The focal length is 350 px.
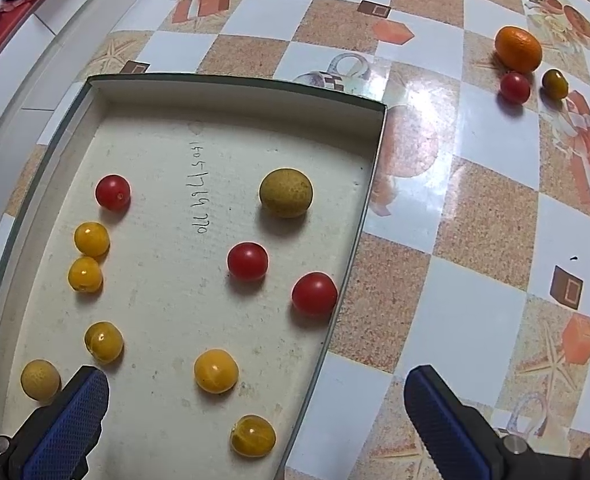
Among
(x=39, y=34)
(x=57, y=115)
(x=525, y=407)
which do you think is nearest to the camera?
(x=525, y=407)

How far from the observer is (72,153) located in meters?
0.215

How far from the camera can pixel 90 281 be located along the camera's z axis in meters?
0.181

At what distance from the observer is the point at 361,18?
0.240 meters

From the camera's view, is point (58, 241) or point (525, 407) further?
point (58, 241)

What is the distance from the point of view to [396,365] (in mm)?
168

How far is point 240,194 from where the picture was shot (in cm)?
19.9

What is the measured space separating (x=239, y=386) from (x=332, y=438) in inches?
2.21

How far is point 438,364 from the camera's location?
165mm

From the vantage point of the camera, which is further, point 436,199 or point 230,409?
point 436,199

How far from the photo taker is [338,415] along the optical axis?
16.3 centimetres

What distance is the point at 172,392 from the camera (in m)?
0.171

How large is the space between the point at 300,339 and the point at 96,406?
0.110 m

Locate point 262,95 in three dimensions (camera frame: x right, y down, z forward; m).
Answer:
(-0.017, -0.085, 0.195)

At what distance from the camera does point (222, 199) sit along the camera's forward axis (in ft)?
0.655

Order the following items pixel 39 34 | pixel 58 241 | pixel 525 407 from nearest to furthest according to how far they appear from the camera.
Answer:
1. pixel 525 407
2. pixel 58 241
3. pixel 39 34

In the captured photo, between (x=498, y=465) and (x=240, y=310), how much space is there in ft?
0.480

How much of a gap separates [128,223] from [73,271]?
4.6 centimetres

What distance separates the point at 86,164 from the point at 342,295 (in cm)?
20.5

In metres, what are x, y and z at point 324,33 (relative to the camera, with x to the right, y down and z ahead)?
(0.027, -0.158, 0.238)

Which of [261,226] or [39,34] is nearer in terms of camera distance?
[261,226]

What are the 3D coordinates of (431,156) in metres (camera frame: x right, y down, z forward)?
(0.083, -0.051, 0.199)
